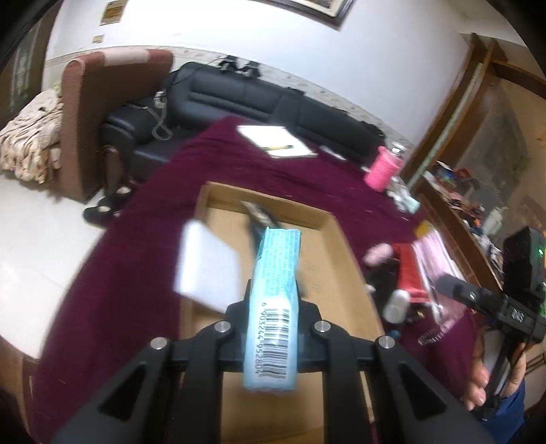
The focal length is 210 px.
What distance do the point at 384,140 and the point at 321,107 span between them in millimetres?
648

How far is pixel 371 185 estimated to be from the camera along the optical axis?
0.656 m

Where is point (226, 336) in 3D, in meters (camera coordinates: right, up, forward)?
(-0.017, -0.040, 0.070)

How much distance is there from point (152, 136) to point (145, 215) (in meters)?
1.082

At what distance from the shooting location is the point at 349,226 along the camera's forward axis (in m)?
0.415

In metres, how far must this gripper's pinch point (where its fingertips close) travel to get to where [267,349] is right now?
0.068

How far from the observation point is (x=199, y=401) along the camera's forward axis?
0.041 meters

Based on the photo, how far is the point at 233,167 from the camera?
39.1 cm

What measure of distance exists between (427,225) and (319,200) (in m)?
0.416

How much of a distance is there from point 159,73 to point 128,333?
67.36 inches

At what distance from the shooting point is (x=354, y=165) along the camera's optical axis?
761 millimetres

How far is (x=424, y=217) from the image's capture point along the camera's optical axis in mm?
719

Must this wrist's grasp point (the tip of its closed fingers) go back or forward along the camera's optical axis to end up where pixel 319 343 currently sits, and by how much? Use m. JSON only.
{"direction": "back", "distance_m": 0.060}

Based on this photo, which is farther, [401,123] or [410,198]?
[401,123]

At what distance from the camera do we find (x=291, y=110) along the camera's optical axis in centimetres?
132.6

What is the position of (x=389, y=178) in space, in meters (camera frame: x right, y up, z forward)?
(0.401, 0.174, 0.622)

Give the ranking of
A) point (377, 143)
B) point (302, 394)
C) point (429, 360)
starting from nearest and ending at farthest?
point (302, 394), point (429, 360), point (377, 143)

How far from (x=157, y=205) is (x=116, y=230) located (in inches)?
2.65

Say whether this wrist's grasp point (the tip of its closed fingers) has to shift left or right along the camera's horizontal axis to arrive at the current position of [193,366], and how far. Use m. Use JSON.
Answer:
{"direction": "left", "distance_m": 0.025}

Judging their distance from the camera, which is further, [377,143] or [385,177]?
[377,143]

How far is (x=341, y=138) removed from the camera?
1.477 m

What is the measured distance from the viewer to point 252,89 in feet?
4.012

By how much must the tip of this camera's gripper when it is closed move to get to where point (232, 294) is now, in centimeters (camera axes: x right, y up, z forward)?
(-3.8, -2.7, 5.9)

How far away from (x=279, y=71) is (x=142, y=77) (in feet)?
3.397

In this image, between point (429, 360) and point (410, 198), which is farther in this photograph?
point (410, 198)

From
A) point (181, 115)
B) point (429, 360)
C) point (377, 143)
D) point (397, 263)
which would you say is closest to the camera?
point (429, 360)

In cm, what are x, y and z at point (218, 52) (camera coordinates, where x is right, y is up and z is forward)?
(-42.1, 138.7, 116.5)
